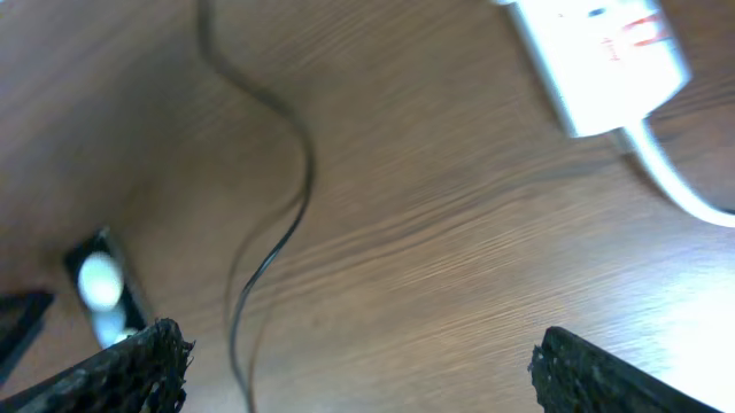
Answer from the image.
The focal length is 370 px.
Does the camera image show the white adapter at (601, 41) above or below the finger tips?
above
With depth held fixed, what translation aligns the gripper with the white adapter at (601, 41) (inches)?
5.9 in right / 2.7 in up
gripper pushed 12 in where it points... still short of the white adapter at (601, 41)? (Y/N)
N
